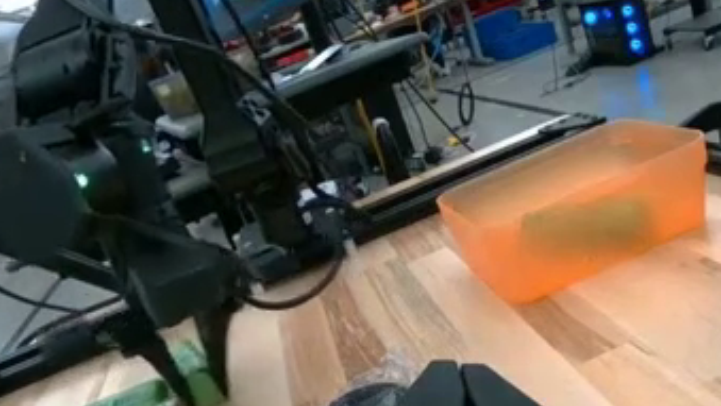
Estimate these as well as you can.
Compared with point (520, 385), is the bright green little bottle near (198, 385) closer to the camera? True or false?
false
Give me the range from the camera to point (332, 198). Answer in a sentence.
Measured from the camera, point (332, 198) is 77.7 cm away.
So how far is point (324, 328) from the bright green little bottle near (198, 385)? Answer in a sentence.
The Euclidean distance from point (324, 328) to the bright green little bottle near (198, 385) measures 12.2 cm.
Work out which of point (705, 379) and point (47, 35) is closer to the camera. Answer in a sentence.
Comparing how far point (705, 379) and point (47, 35) are from the camera, the nearer is point (705, 379).
